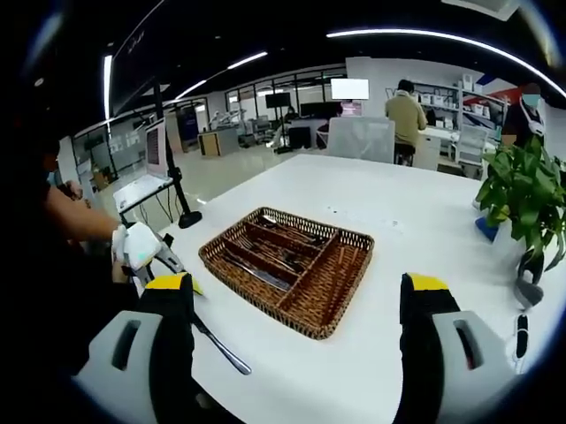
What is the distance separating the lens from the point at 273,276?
380 millimetres

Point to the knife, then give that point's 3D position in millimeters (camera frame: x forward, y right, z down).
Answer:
(223, 346), at (236, -124, 267)

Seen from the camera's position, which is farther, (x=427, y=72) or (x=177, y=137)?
(x=177, y=137)

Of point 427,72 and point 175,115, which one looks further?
point 175,115

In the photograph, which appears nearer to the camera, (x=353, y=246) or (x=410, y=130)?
(x=353, y=246)

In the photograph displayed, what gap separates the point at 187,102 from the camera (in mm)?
5273

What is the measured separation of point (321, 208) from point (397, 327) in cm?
45.3

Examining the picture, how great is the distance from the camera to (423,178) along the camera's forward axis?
757 mm

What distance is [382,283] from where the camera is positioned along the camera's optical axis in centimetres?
33.0

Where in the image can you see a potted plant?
(523, 196)

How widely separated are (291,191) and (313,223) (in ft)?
1.010

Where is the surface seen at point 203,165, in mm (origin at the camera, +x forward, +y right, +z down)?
(4409, -2295, -820)

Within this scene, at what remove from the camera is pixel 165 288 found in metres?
0.076

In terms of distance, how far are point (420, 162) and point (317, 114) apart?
10.504 feet

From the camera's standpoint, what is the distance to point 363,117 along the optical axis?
1044 millimetres

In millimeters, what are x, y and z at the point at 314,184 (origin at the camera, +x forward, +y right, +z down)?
(813, 94, -58)

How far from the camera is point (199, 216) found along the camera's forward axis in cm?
63.5

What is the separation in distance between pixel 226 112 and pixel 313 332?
21.434 ft

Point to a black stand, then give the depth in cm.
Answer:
[177,190], 79.1 cm

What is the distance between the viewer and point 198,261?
1.453ft

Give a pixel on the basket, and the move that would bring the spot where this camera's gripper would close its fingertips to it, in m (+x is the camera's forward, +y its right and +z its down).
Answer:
(349, 240), offset (0.312, 0.129, 0.052)
